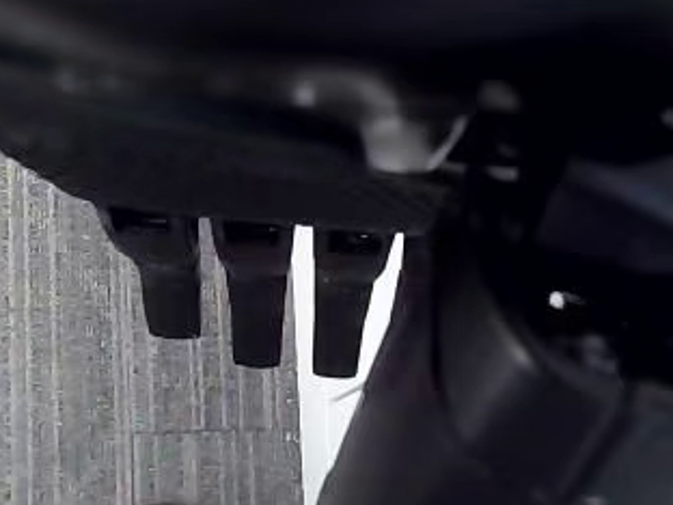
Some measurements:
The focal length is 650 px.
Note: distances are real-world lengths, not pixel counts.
Operator: Could you work out the distance between the spot at 643,31 and the spot at 361,89? Use a full sentence.
Robot: The real-world distance between the spot at 643,31 and the spot at 361,89 is approximately 0.8 inches.
Operator: Has the spot at 18,439 got more than 20 inches of space between it and the camera? Return a boolean.
Robot: true
Operator: Compute the depth of the spot at 171,231 in camera coordinates. Use a full sentence.
Robot: The spot at 171,231 has a depth from the camera of 4.6 inches.
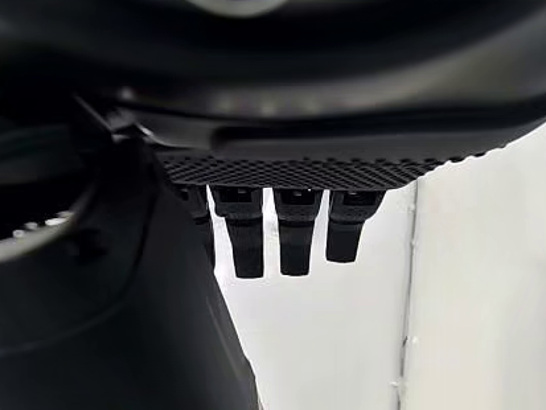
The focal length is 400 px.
Operator: Could you work out the distance between the spot at 407,158 and the spot at 518,19? Use a full sentence.
Robot: The real-world distance between the spot at 407,158 and the spot at 518,19 is approximately 1.1 inches.
Operator: Has the spot at 353,139 got more than 3.5 inches of space between it and the camera? Return a boolean.
Robot: false
Operator: Compute the depth of the spot at 228,117 in camera coordinates. Use a full sentence.
Robot: The spot at 228,117 has a depth from the camera of 2.4 inches.
